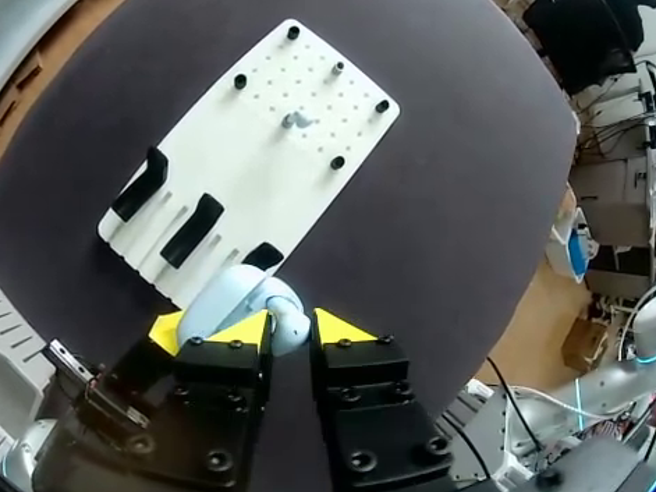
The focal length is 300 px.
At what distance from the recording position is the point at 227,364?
7.3cm

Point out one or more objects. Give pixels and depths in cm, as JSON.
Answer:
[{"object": "case", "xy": [231, 303], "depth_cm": 10.3}]

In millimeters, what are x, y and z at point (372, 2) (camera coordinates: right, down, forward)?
(66, -302, 274)

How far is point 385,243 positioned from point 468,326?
181 mm

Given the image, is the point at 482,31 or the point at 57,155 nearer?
the point at 57,155

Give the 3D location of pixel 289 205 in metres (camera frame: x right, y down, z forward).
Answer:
(-0.035, -0.037, 0.265)

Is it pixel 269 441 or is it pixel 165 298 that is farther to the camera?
pixel 269 441

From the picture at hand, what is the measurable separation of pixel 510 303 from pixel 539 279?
1540 mm

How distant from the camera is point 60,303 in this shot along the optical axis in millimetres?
213

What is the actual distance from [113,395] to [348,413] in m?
0.128

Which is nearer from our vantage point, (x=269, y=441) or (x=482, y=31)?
(x=269, y=441)

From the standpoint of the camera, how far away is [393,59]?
288 mm

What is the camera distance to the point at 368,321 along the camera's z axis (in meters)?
0.308

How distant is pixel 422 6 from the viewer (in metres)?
0.295

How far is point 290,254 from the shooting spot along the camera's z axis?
10.87 inches

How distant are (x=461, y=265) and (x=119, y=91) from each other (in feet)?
1.422

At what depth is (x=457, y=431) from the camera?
45.2 cm

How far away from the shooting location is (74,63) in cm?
18.5
